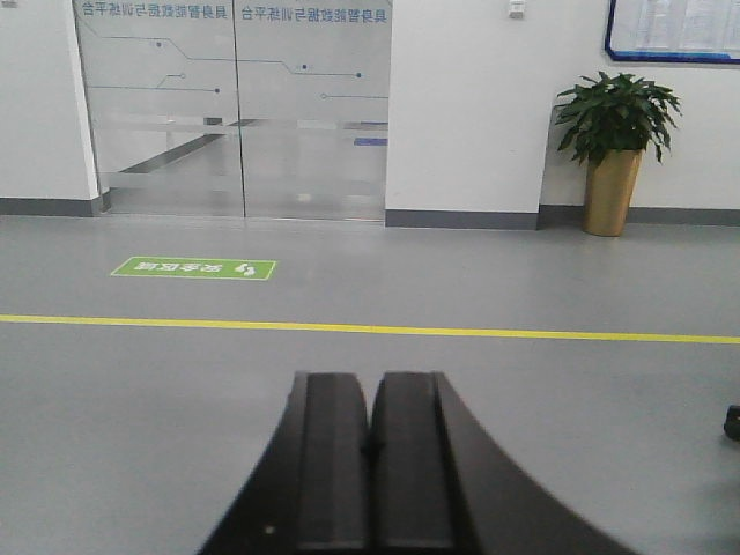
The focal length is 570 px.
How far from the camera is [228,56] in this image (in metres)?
3.326

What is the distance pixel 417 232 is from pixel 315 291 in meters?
1.068

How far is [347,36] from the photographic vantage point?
3276mm

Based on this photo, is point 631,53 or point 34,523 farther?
point 631,53

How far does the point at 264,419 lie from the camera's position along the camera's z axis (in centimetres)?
164.8

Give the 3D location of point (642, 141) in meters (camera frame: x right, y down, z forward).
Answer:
(1.522, -0.659, 3.194)

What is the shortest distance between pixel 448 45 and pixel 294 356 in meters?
2.131

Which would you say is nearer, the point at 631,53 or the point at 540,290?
the point at 540,290

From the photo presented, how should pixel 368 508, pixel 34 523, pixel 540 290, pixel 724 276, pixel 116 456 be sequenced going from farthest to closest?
pixel 724 276, pixel 540 290, pixel 116 456, pixel 34 523, pixel 368 508

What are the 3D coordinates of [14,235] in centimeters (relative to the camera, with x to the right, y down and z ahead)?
(-200.8, -13.5, 321.4)

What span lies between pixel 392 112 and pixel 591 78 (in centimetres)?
124.8

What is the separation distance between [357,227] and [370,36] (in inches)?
43.65

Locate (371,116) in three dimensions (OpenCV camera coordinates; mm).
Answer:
(8, -860, 3404)

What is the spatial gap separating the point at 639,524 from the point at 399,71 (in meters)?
2.662

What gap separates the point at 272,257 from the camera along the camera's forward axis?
2.936m

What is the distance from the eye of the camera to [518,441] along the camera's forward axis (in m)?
1.586

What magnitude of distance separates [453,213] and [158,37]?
6.669ft

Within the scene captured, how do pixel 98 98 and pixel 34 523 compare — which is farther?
pixel 98 98

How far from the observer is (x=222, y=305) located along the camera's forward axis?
7.751 feet

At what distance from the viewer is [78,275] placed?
265.5 cm

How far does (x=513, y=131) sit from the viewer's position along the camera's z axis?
3399 millimetres

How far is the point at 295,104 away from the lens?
11.142 feet

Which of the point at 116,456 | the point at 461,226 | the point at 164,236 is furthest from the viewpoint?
the point at 461,226
